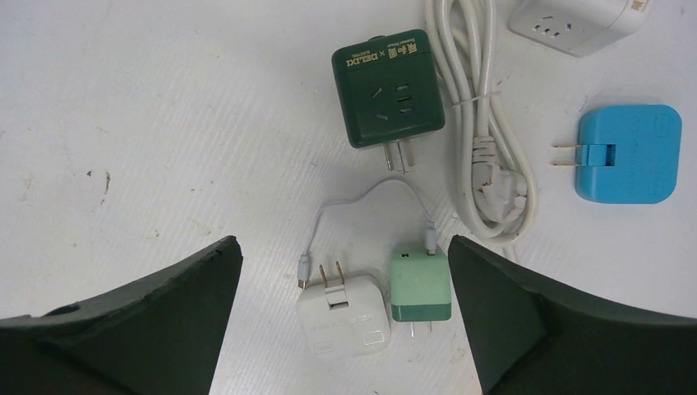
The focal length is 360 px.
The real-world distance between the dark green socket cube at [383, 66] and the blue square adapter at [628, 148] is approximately 6.7 inches.
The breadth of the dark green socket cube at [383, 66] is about 2.1 inches.
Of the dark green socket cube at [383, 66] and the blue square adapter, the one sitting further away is the blue square adapter.
